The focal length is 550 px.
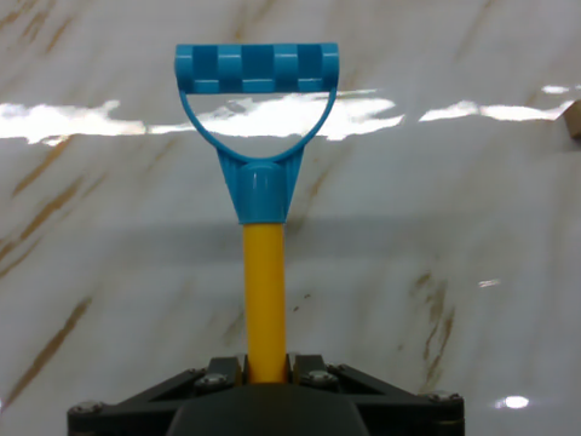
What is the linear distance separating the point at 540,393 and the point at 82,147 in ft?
1.036

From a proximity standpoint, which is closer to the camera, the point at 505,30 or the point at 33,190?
the point at 33,190

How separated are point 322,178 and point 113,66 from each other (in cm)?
16.3

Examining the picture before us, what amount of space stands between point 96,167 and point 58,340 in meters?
0.109

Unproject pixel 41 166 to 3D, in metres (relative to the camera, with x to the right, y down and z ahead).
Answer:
(-0.159, -0.033, 0.348)

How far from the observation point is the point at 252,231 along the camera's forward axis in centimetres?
16.0

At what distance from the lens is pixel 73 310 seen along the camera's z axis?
0.323 meters

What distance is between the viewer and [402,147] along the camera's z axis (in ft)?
1.182

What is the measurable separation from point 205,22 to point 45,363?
24.5 cm

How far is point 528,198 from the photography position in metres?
0.353

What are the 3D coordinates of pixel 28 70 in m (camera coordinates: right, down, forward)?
(-0.177, -0.099, 0.366)

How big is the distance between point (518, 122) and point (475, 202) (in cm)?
6.6

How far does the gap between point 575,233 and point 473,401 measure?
12.4 cm

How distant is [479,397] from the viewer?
1.043 feet

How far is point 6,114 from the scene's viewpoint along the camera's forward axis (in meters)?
0.356

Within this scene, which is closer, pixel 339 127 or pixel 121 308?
pixel 121 308

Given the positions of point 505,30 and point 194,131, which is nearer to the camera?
point 194,131

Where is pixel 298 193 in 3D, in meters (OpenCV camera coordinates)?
(0.005, -0.016, 0.348)

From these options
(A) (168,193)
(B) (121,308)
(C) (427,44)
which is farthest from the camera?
(C) (427,44)

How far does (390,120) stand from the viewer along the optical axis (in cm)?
36.6

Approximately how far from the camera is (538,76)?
1.244 feet

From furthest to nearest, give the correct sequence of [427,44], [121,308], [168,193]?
[427,44] → [168,193] → [121,308]

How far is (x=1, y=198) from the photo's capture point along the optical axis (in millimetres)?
341
